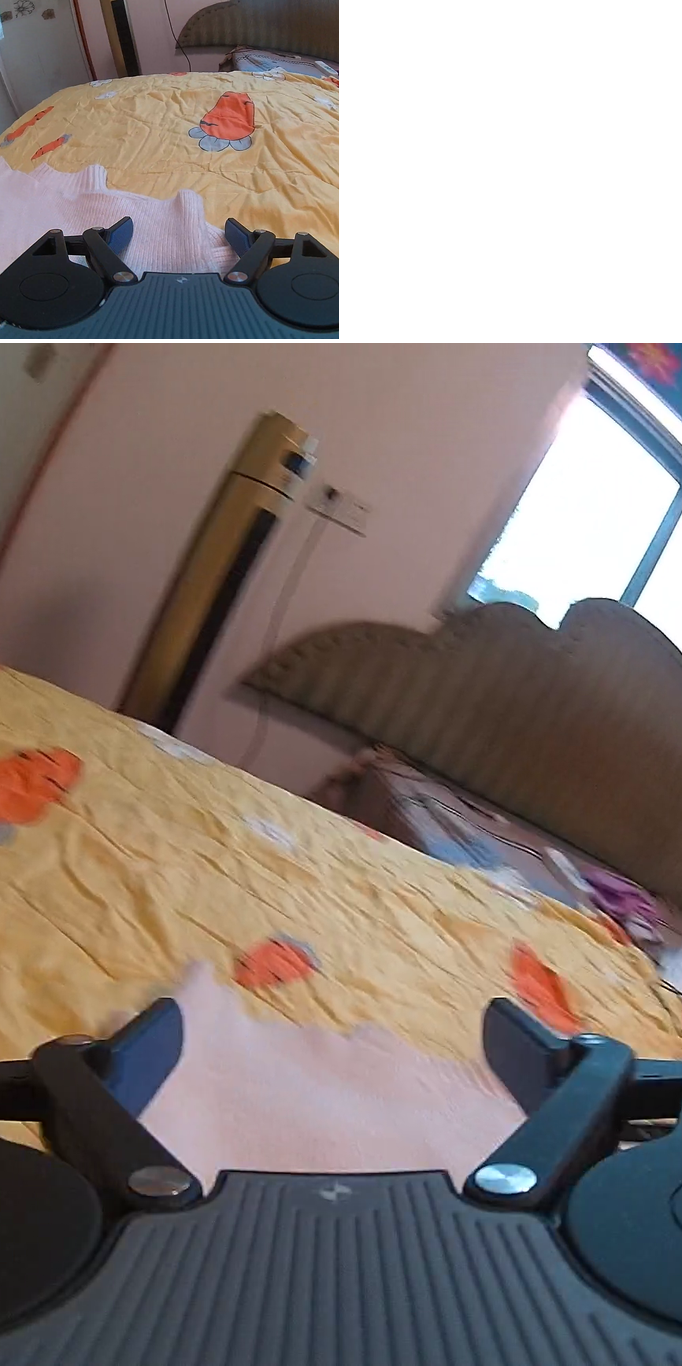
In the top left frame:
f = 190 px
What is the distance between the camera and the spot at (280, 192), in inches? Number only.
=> 7.1
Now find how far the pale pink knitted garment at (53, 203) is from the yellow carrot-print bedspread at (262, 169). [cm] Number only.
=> 25.9
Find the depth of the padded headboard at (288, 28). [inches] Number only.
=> 32.0
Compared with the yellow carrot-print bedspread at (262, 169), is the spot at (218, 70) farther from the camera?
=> yes
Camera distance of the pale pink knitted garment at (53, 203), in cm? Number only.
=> 21.2
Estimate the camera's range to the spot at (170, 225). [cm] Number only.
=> 16.0
